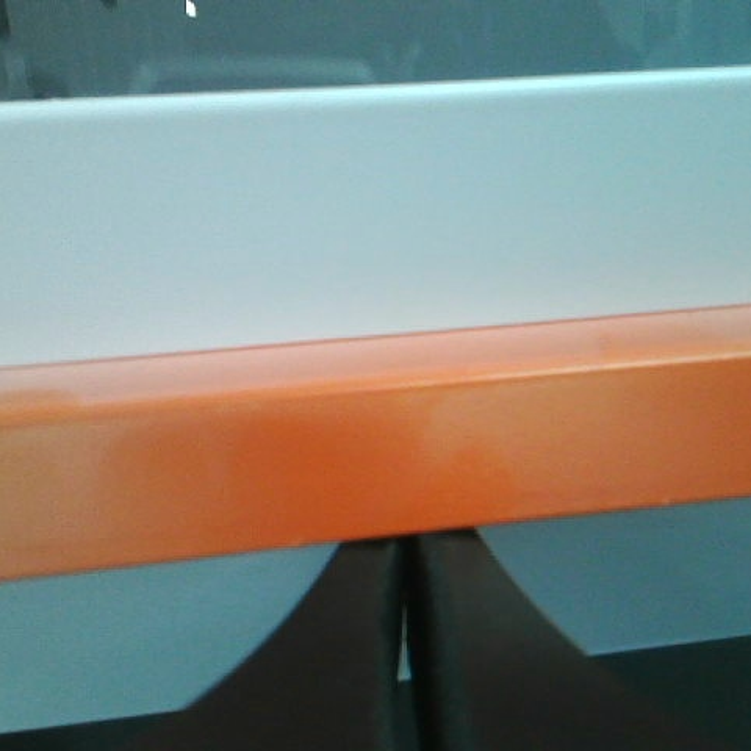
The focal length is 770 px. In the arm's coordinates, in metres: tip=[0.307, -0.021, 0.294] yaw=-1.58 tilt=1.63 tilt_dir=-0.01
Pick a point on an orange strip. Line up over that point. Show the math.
Orange strip: pixel (116, 462)
Spot straight below the gripper: (410, 533)
Gap right in the image ≈ -0.038 m
Gap up in the image ≈ -0.014 m (measured in the arm's xy plane; from this camera angle, the point appears above the landing spot)
Image right, in the arm's axes = (cos(yaw), sin(yaw)) = (cos(-1.58), sin(-1.58)) = (-0.009, -1.000)
Image up, in the arm's axes = (-sin(yaw), cos(yaw)) = (1.000, -0.009)
Move = gap right × image right + gap up × image up = -0.038 × (-0.009, -1.000) + (-0.014) × (1.000, -0.009) = (-0.014, 0.038) m
New position = tip + move = (0.307, -0.021) + (-0.014, 0.038) = (0.293, 0.017) m
Distance to move = √((-0.014)² + 0.038²) = 0.040 m
Lined up to begin with (within 0.02 m)? 0.040 ≥ 0.02, so no
